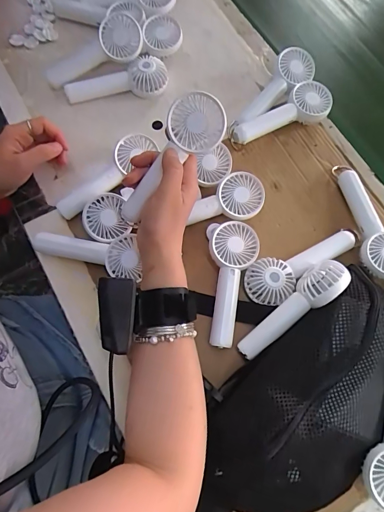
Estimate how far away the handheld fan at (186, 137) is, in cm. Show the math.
Endpoints: (121, 209), (224, 110)
Actual span ≈ 14.8 cm
Span in pixels = √((224 - 121)² + (209 - 110)²) = 143 px
Focal length ≈ 340 px
Depth = focal length · actual span / span in pixels = 340 · 14.8 / 143 = 35.2 cm
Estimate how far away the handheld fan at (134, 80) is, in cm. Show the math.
Endpoints: (69, 103), (166, 67)
Actual span ≈ 14.5 cm
Span in pixels = √((166 - 69)² + (103 - 67)²) = 103 px
Depth = focal length · actual span / span in pixels = 340 · 14.5 / 103 = 47.9 cm
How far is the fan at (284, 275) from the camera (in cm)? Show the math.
Endpoints: (254, 302), (347, 230)
Actual span ≈ 14.0 cm
Span in pixels = √((347 - 254)² + (302 - 230)²) = 118 px
Depth = focal length · actual span / span in pixels = 340 · 14.0 / 118 = 40.3 cm
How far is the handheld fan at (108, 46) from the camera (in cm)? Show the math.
Endpoints: (55, 89), (134, 18)
Actual span ≈ 14.8 cm
Span in pixels = √((134 - 55)² + (89 - 18)²) = 106 px
Depth = focal length · actual span / span in pixels = 340 · 14.8 / 106 = 47.5 cm
